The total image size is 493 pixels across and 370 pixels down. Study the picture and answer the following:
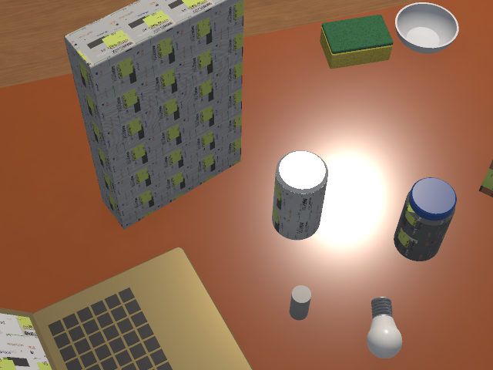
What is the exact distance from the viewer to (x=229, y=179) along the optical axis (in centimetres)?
116.4

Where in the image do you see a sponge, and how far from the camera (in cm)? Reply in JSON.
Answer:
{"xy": [356, 41], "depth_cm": 126.3}

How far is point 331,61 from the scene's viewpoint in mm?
1268

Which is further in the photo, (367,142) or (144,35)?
(367,142)

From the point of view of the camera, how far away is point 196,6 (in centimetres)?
89.8

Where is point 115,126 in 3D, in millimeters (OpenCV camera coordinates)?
(-150, -68, 940)

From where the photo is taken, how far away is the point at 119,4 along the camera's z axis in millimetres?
2368

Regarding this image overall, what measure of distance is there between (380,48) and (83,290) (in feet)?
1.914

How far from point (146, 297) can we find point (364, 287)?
0.929ft

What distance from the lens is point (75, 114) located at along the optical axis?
1.225m

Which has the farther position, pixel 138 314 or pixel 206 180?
pixel 206 180

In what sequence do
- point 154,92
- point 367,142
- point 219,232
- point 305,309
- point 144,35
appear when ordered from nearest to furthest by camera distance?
point 144,35 < point 154,92 < point 305,309 < point 219,232 < point 367,142

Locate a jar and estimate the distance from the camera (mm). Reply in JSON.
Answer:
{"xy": [424, 219], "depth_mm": 1012}

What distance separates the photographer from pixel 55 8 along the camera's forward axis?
2355 mm

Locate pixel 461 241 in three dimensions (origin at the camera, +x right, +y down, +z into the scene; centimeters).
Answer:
(29.2, 7.7, 111.3)

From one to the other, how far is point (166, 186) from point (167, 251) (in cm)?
8.8

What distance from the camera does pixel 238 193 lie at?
115.1 cm

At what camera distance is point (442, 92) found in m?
1.262

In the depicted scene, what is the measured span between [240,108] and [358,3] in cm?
141.3
